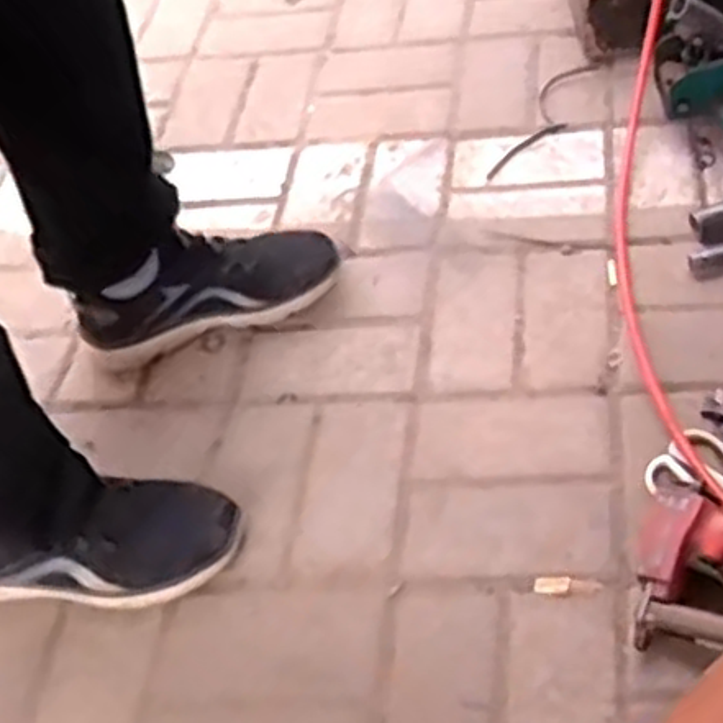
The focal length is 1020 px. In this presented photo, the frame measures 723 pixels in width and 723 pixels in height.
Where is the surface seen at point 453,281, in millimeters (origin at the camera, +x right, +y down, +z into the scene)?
(102, -88, 1101)

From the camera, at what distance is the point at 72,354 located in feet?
3.830

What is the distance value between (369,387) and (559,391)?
193 mm

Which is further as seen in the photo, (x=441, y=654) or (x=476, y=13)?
(x=476, y=13)

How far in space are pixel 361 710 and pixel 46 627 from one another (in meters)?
0.310

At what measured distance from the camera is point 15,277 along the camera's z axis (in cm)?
124.5

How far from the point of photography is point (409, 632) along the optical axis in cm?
87.7

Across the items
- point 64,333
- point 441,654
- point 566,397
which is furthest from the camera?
point 64,333

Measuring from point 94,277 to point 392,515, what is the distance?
0.375 m

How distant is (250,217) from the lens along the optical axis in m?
1.228

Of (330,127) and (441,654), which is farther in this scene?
(330,127)

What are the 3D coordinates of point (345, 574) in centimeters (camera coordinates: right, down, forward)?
(-1.1, 18.5, 91.4)

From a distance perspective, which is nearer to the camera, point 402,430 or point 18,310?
point 402,430

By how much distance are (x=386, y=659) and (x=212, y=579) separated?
0.178 metres

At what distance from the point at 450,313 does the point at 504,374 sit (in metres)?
0.102

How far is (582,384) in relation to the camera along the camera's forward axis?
0.988m

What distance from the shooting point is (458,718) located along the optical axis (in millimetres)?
824

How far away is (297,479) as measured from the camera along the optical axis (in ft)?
3.253

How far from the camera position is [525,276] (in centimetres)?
108.8

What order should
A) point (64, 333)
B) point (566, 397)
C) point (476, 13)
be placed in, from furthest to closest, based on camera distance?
point (476, 13)
point (64, 333)
point (566, 397)

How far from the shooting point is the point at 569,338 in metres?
1.029

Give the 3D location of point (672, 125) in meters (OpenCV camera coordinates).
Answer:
(0.373, -0.284, 1.168)

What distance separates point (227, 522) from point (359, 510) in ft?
0.386
